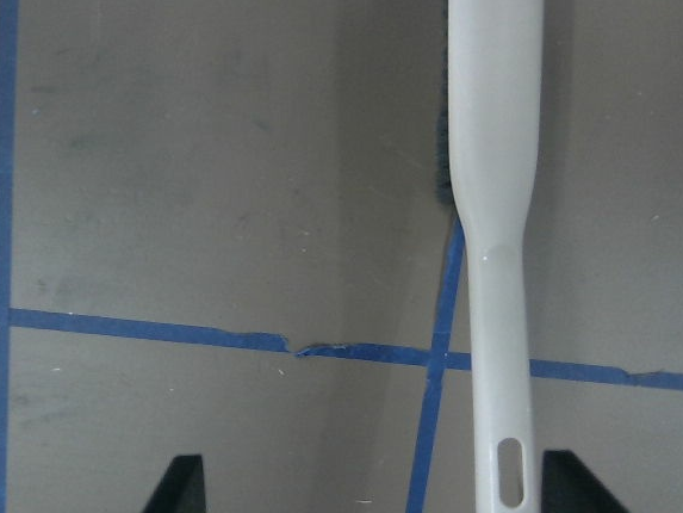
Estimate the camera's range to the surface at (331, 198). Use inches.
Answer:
11.4 inches
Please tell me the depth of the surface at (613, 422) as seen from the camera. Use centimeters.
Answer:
31.6 centimeters
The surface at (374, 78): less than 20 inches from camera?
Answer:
yes
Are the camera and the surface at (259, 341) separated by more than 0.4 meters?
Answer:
no
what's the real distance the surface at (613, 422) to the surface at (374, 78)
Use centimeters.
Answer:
23.4 centimeters
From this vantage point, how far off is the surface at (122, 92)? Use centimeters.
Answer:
27.7 centimeters
